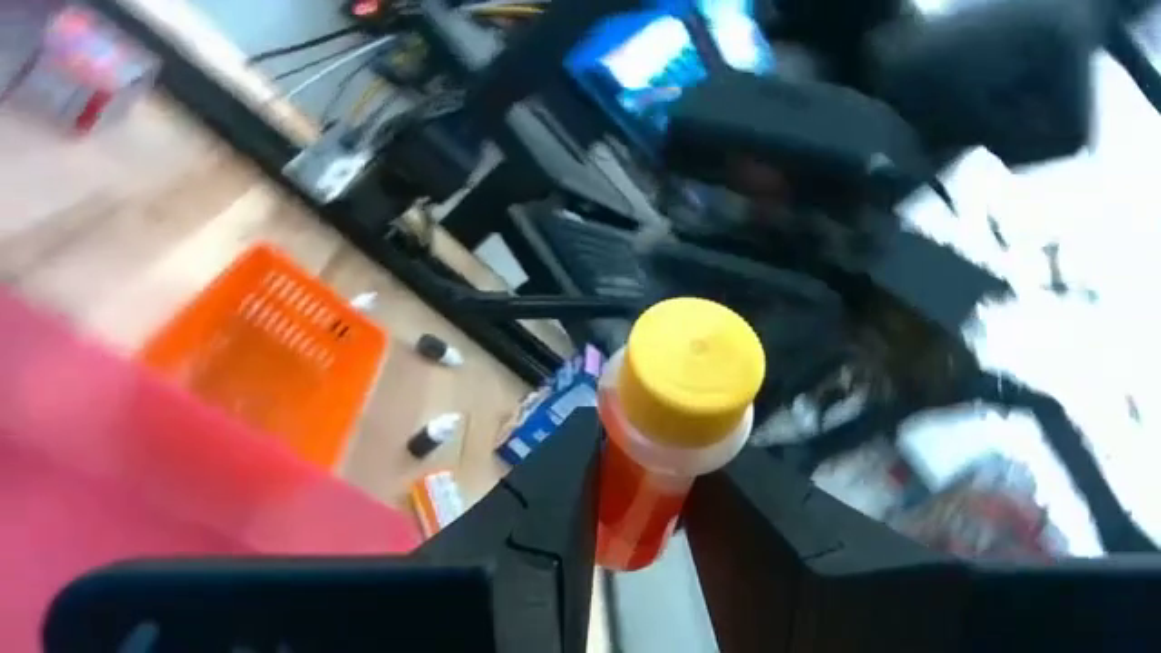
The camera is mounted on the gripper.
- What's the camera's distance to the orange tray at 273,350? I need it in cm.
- about 42.3 cm
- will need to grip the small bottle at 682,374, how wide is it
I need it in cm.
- about 1.8 cm
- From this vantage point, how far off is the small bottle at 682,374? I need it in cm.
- about 6.5 cm
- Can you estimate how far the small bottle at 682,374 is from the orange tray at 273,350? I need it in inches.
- about 16.9 in
